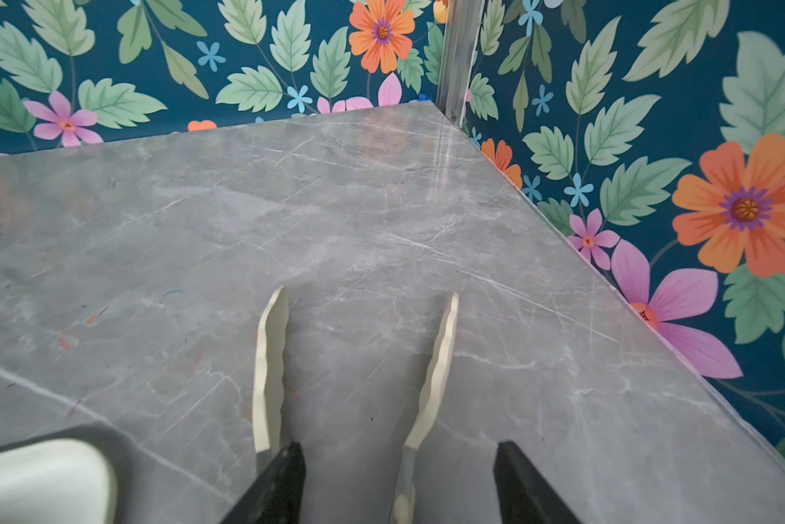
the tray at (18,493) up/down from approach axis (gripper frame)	down 66mm
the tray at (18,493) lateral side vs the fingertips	left
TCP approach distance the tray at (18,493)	32mm
